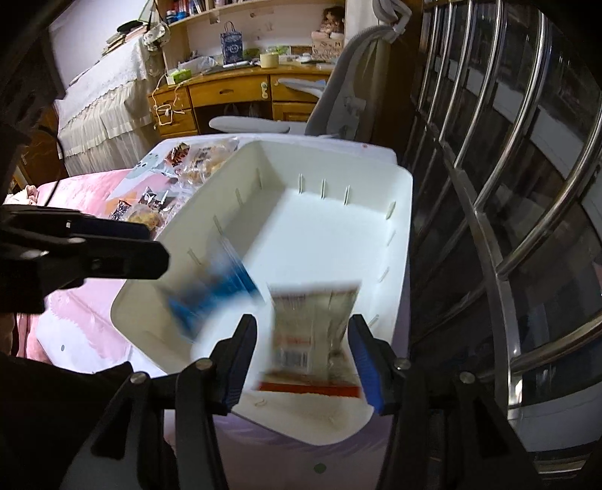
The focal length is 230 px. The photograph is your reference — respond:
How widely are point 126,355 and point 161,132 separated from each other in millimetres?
1536

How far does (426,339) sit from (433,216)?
26.1 cm

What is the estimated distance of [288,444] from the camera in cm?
17.6

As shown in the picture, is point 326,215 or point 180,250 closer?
point 180,250

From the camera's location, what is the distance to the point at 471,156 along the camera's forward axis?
0.948ft

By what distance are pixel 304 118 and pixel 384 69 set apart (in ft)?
1.861

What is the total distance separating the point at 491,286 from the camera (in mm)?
210

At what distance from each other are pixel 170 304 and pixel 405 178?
338 mm

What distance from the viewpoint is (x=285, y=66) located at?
869 mm

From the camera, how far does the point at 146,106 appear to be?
40.75 inches

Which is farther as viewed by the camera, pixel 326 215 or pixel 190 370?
pixel 326 215

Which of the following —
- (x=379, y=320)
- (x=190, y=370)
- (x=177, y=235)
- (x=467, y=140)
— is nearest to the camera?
(x=190, y=370)

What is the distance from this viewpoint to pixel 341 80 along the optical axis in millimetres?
428

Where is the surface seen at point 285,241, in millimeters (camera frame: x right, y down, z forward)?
(-22, -24, 314)

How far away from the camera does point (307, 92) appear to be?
901 mm

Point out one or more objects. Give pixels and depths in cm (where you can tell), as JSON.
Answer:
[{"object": "blue packet", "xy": [210, 298], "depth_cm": 26.5}, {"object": "red-striped packet", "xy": [312, 336]}, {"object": "grey office chair", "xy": [338, 94], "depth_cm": 47.9}, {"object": "wooden desk", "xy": [233, 91], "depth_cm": 93.4}, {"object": "bin", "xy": [398, 241]}]

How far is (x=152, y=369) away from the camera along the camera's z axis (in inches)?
8.42

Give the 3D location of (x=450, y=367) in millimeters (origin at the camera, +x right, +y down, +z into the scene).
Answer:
(229, 166, 272)
